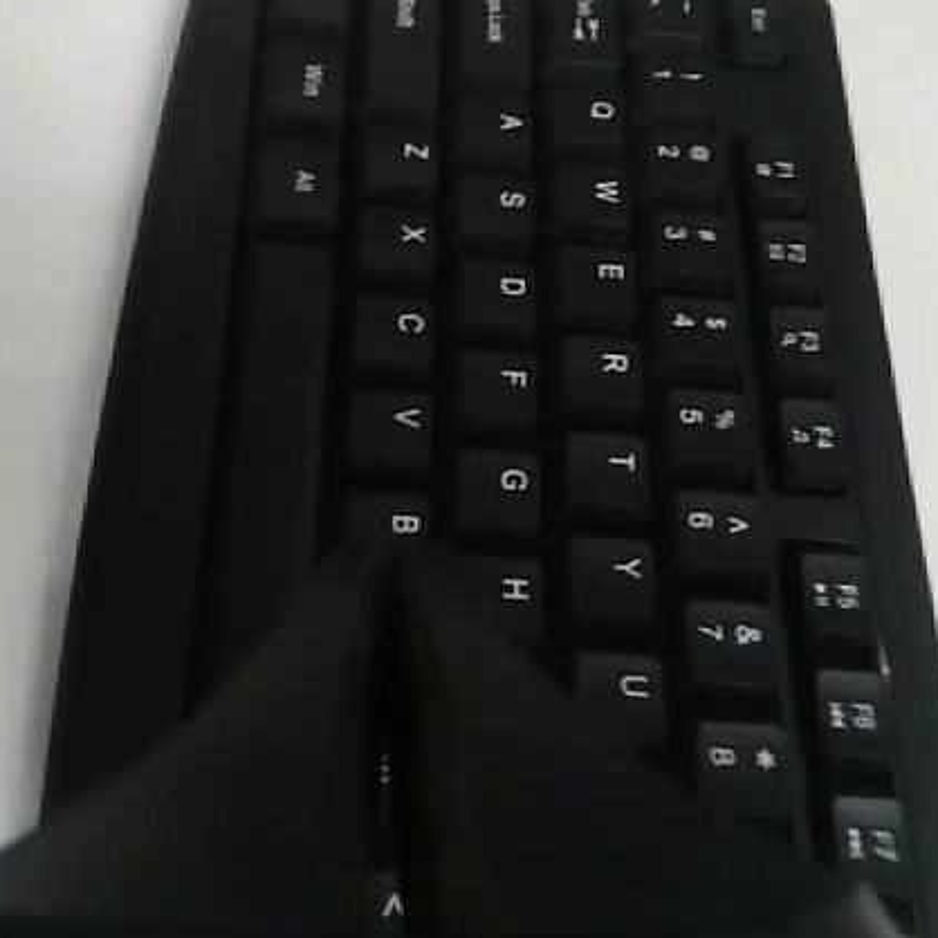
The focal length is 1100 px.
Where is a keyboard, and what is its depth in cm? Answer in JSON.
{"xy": [501, 272], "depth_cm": 20.9}
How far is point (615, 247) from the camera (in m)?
0.22
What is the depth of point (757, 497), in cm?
19.8
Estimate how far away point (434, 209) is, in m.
0.22
